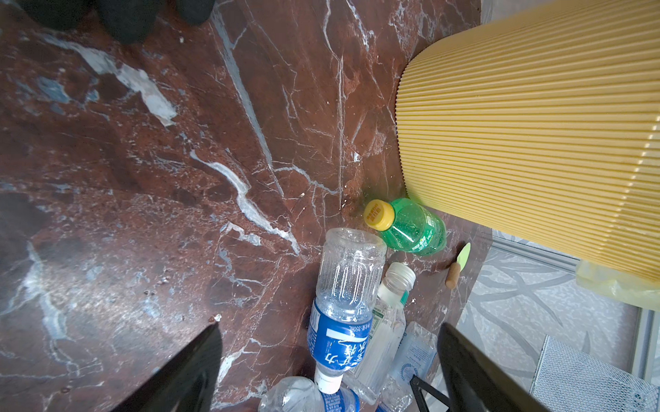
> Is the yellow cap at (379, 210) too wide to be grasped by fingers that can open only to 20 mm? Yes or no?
Yes
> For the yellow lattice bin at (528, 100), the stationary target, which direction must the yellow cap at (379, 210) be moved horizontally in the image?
Right
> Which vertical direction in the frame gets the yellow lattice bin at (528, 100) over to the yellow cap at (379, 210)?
Down
